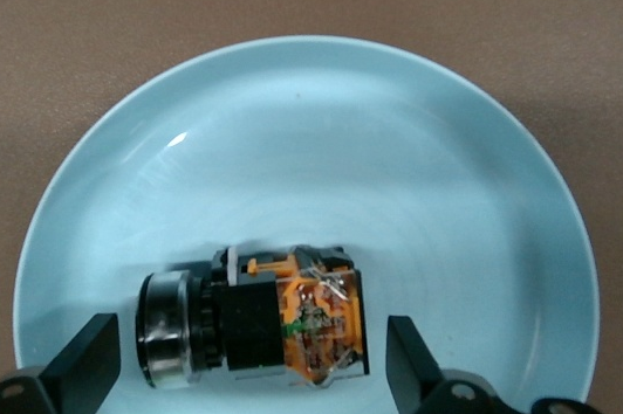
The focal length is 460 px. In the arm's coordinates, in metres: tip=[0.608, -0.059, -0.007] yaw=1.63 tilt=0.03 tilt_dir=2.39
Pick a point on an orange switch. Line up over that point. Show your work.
Orange switch: at (265, 329)
Where the gripper would land: (252, 341)
Gap right in the image ≈ 0.006 m
Gap up in the image ≈ 0.018 m
Image right, in the arm's axes = (cos(yaw), sin(yaw)) = (cos(1.63), sin(1.63)) = (-0.059, 0.998)
Image up, in the arm's axes = (-sin(yaw), cos(yaw)) = (-0.998, -0.059)
Move = gap right * image right + gap up * image up = 0.006 * (-0.059, 0.998) + 0.018 * (-0.998, -0.059) = (-0.018, 0.005) m
New position = tip + move = (0.608, -0.059) + (-0.018, 0.005) = (0.590, -0.054) m
Distance to move = sqrt((-0.018)^2 + 0.005^2) = 0.019 m
Lined up before moving (within 0.02 m)? 0.019 < 0.02, so yes
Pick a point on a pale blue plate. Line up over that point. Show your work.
Pale blue plate: at (313, 153)
Where the gripper would land: (252, 341)
Gap right in the image ≈ 0.022 m
Gap up in the image ≈ 0.068 m
Image right, in the arm's axes = (cos(yaw), sin(yaw)) = (cos(1.63), sin(1.63)) = (-0.059, 0.998)
Image up, in the arm's axes = (-sin(yaw), cos(yaw)) = (-0.998, -0.059)
Move = gap right * image right + gap up * image up = 0.022 * (-0.059, 0.998) + 0.068 * (-0.998, -0.059) = (-0.069, 0.018) m
New position = tip + move = (0.608, -0.059) + (-0.069, 0.018) = (0.539, -0.041) m
Distance to move = sqrt((-0.069)^2 + 0.018^2) = 0.071 m
Lined up before moving (within 0.02 m)? 0.071 >= 0.02, so no
